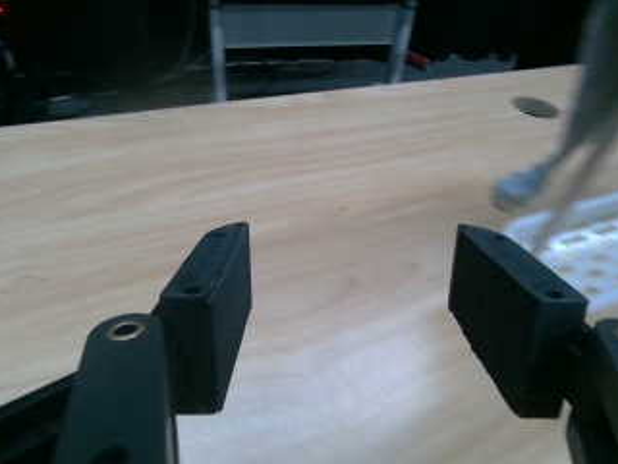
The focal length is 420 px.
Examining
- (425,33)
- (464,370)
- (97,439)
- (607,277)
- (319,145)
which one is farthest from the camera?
(425,33)

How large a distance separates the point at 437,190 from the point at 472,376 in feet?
0.507

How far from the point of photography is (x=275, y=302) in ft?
0.770

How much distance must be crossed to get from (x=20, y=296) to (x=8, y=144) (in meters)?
0.162

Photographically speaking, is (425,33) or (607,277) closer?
(607,277)

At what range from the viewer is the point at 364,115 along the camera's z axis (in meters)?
0.401

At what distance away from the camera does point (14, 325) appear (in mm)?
213

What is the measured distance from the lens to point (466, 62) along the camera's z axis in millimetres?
2297

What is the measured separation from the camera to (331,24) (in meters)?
1.561

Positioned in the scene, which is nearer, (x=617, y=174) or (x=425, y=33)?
(x=617, y=174)

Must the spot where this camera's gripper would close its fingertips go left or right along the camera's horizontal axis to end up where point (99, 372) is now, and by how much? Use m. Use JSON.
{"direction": "left", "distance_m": 0.039}

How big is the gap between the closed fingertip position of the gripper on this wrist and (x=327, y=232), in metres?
0.166

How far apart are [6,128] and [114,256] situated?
0.184 meters

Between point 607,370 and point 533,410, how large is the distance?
0.022 metres

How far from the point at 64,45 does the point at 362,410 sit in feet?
5.704

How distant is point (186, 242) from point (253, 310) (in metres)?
0.068

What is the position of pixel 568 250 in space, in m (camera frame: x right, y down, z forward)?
(0.166, 0.012, 0.266)

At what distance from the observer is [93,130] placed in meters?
0.345

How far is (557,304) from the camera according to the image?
0.070m

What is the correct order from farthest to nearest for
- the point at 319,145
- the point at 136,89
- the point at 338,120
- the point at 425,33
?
the point at 425,33 > the point at 136,89 > the point at 338,120 > the point at 319,145

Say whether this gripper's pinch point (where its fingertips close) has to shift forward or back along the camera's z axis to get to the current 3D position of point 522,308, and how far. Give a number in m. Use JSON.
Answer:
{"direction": "back", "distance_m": 0.038}

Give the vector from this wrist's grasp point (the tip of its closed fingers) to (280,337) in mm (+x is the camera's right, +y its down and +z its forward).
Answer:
(-25, 47, 105)

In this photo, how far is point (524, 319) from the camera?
0.075m

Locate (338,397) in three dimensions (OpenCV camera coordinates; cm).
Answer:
(1.4, 7.8, 19.8)

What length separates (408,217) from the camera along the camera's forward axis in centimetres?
29.7

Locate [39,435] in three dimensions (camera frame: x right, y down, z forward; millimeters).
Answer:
(-38, 29, 59)

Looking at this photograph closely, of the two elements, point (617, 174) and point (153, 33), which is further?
point (153, 33)
